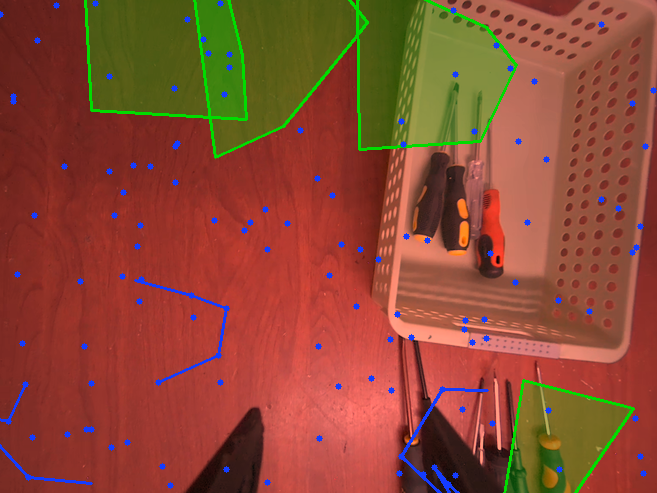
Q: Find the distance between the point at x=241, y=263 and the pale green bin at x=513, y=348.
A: 240 mm
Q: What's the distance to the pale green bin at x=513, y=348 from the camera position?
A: 211 mm
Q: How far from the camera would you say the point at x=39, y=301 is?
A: 260 mm
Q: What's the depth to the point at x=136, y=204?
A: 271 mm
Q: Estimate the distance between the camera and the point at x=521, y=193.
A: 305 mm
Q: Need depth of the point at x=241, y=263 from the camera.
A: 277 mm
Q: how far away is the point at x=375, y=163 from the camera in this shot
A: 292 mm
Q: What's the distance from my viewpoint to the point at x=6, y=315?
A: 257 mm
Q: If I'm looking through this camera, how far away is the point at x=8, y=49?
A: 267 mm
